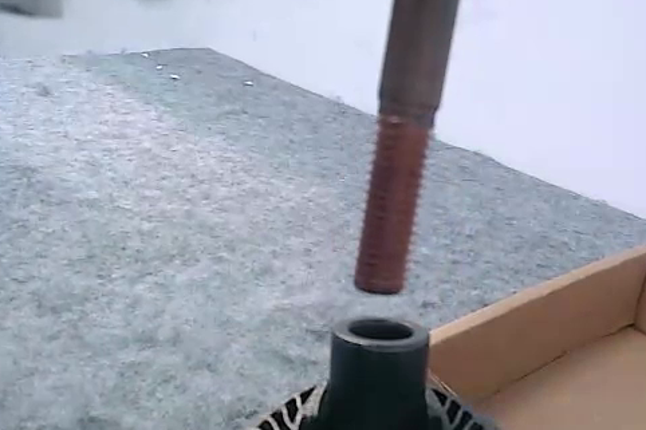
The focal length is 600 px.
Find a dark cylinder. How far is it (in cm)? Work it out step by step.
Position in the image: (373, 411)
Endpoints: (322, 419), (426, 421)
Size in pixels = sqrt((426 - 322)^2 + (421 - 419)^2) = 104 px
Actual size ≈ 2.0 cm
Distance from the camera = focal length * actual size / size in pixels = 600 * 2.0 / 104 = 11.5 cm
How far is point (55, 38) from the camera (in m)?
0.83
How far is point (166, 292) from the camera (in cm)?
25.3
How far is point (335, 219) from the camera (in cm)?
34.6
